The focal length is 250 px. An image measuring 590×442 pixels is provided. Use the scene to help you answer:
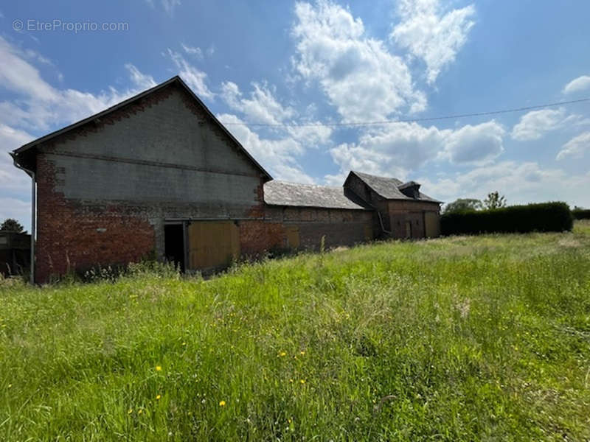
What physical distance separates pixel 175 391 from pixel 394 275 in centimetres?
491

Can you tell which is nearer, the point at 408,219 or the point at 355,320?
the point at 355,320

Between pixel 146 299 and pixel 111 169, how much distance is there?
6989 mm

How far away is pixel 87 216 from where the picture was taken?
28.5ft

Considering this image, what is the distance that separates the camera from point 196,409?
1884 millimetres

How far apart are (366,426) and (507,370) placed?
5.81 feet

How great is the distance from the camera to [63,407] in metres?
1.94

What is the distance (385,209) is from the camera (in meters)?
22.4

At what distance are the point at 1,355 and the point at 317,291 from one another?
14.5ft

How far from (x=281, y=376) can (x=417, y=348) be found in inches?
62.5

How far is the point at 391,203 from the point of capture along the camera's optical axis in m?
22.6

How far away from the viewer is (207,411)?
1.85 metres

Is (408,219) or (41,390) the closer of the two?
(41,390)

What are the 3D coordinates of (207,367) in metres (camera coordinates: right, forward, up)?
(-0.84, 2.34, -1.41)

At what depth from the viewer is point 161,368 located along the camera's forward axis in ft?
7.43

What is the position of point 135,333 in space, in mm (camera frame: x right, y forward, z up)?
(-1939, 2977, -1366)

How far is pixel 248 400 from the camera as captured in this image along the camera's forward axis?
1.94 metres

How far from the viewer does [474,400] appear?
2.15 metres

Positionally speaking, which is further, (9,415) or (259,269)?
(259,269)

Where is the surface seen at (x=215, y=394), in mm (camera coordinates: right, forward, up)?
(-653, 2018, -1430)

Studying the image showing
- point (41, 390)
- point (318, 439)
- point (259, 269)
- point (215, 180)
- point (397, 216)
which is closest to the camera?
point (318, 439)

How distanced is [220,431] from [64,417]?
1245mm

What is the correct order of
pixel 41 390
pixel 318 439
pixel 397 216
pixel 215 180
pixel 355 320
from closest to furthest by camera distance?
1. pixel 318 439
2. pixel 41 390
3. pixel 355 320
4. pixel 215 180
5. pixel 397 216
